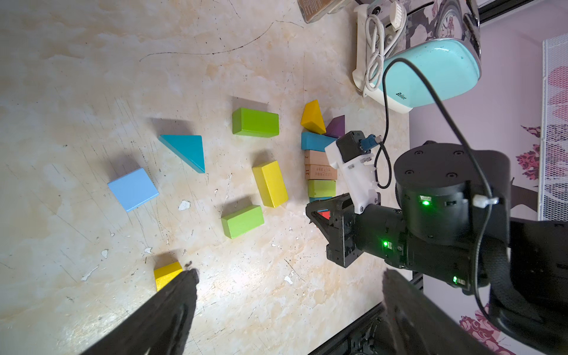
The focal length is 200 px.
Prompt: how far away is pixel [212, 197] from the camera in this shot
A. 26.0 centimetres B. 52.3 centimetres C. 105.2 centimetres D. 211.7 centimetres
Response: A. 26.0 centimetres

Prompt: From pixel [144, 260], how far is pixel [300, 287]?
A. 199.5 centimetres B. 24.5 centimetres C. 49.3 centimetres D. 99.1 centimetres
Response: B. 24.5 centimetres

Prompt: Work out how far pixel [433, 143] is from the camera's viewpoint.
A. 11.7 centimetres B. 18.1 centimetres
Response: B. 18.1 centimetres

